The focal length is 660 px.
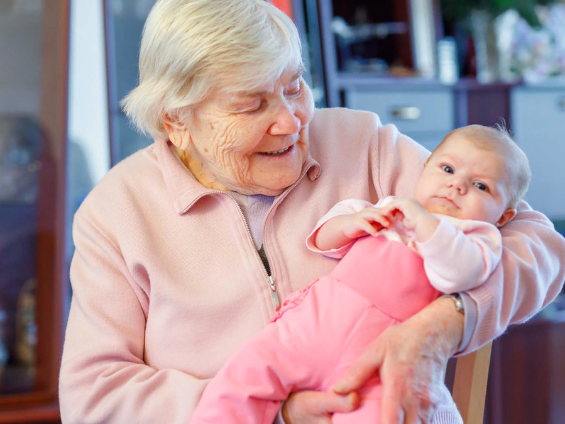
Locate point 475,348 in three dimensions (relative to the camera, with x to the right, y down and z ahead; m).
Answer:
(0.35, 0.25, 1.21)

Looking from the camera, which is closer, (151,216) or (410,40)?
(151,216)

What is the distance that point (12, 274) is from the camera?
7.72 ft

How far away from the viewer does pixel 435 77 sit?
9.98 feet

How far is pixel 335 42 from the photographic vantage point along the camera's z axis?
2998mm

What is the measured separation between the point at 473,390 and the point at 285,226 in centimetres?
50

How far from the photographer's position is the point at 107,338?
1.33m

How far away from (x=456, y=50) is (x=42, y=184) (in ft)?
6.98

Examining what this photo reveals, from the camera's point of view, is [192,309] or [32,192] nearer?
[192,309]

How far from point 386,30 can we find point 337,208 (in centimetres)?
198

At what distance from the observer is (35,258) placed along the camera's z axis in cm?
237

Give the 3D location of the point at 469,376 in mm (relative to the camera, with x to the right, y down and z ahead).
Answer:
(370, 325, 1314)

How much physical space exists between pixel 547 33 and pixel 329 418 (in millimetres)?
2879

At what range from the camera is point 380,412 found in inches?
43.0

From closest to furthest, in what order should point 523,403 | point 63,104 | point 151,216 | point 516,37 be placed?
point 151,216, point 63,104, point 523,403, point 516,37

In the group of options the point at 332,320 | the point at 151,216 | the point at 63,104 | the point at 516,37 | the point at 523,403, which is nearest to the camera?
the point at 332,320

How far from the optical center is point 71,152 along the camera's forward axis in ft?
7.85

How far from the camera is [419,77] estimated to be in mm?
2858

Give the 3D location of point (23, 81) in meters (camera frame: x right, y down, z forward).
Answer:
(-0.91, -0.46, 2.29)

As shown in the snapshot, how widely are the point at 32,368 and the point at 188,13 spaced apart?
64.5 inches

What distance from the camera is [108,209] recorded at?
4.57 ft

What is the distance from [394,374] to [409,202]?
0.93 ft

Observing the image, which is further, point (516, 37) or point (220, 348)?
point (516, 37)
